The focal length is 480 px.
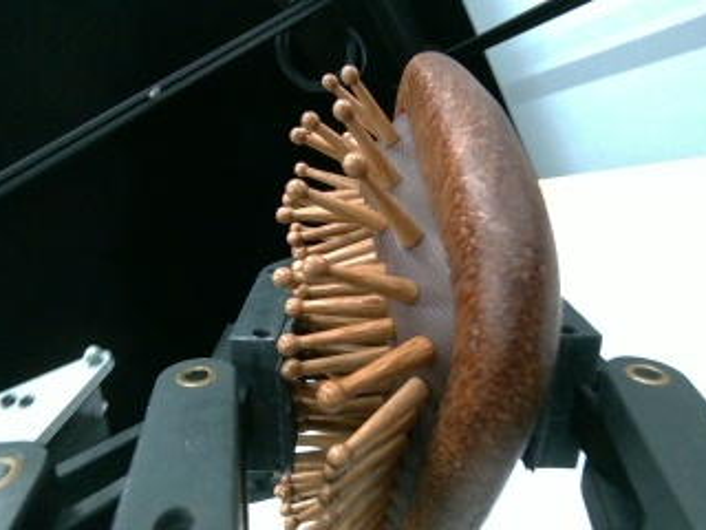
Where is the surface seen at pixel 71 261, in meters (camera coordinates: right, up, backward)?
(-0.648, 0.008, -1.094)

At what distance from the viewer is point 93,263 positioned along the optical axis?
3.672 ft

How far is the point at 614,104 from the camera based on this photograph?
1363 millimetres

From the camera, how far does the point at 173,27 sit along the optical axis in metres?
1.170

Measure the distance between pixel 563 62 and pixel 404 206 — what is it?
5.100ft

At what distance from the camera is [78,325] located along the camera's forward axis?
1120 mm

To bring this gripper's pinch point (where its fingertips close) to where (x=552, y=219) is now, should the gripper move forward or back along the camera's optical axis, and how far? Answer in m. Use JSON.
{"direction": "forward", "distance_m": 0.351}

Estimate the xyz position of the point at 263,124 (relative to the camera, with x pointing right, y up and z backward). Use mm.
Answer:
(-250, 392, -1338)

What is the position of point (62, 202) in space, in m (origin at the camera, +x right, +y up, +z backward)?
(-0.652, 0.141, -1.066)

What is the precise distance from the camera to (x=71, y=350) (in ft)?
3.675

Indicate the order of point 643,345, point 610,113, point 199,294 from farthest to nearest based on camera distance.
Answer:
point 610,113
point 199,294
point 643,345

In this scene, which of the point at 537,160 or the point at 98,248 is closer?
the point at 98,248

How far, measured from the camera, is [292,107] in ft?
4.537

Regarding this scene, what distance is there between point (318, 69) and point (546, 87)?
2.306 ft

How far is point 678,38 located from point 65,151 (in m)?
1.466

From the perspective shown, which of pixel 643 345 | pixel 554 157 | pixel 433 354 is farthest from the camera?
pixel 554 157

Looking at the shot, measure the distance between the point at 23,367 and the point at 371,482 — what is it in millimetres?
1256

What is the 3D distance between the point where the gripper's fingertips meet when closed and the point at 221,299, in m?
1.248

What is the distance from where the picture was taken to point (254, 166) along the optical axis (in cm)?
132.6

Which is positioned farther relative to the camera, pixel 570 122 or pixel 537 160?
pixel 537 160

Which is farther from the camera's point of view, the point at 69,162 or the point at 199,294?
the point at 199,294

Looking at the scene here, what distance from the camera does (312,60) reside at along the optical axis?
140.8 centimetres

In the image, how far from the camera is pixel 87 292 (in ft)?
3.674

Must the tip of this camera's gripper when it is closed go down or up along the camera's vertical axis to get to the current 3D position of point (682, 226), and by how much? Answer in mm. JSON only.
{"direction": "up", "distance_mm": 37}

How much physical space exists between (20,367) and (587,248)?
118.5cm

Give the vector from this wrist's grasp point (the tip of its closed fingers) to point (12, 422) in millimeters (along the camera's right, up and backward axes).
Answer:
(-132, -49, -59)

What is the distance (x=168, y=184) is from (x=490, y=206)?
124.6cm
